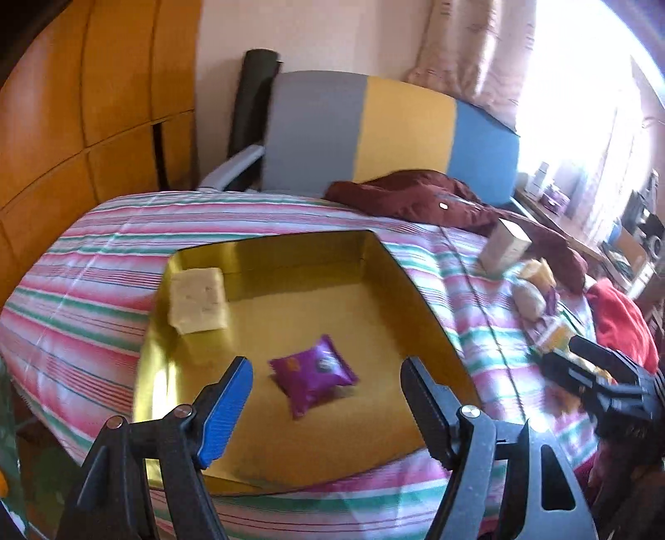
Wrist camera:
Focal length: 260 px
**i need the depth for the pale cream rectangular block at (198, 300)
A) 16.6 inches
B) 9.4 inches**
B) 9.4 inches

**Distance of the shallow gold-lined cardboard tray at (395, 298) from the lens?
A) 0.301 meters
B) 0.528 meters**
A) 0.301 meters

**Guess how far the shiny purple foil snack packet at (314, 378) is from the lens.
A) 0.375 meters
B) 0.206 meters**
B) 0.206 meters

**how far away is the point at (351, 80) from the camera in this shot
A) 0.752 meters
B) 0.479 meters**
A) 0.752 meters

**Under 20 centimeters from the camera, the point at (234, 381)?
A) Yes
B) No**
A) Yes

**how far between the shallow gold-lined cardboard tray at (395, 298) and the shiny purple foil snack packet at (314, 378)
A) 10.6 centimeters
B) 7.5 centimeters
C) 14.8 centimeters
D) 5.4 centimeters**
C) 14.8 centimeters

